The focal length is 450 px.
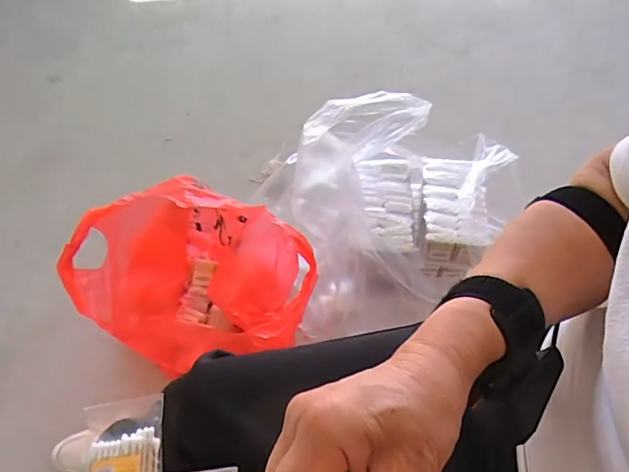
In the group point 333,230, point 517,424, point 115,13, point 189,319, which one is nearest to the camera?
point 517,424

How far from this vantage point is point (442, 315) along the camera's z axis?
0.259 m

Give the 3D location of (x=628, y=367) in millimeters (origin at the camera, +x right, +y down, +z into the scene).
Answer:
(129, 54, 186)

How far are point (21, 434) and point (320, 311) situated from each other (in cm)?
61.5

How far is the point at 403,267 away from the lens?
0.806 meters

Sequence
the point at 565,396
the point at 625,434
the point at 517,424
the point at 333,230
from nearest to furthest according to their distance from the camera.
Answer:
the point at 625,434 → the point at 517,424 → the point at 565,396 → the point at 333,230

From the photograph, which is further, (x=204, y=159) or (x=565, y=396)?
(x=204, y=159)

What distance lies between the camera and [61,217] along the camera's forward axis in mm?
1255

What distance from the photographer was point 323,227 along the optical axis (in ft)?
2.656

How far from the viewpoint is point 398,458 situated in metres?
0.197

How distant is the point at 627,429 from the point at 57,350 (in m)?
0.985

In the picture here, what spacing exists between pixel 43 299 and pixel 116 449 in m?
0.694

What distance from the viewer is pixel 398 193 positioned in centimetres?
85.9

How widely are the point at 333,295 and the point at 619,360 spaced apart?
75.9 cm

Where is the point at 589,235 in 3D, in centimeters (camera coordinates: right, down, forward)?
(17.0, 0.0, 28.0)

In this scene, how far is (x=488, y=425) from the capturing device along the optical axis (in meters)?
0.265

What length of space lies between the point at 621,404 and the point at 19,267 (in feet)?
3.777

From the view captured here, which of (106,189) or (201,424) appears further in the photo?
(106,189)

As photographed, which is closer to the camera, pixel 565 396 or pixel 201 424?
pixel 565 396

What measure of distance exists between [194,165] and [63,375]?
2.141 ft

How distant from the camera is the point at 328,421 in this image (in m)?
0.195

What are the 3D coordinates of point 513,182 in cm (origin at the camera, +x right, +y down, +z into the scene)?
(58.9, -15.7, 134.2)

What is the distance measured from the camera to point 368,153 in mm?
750
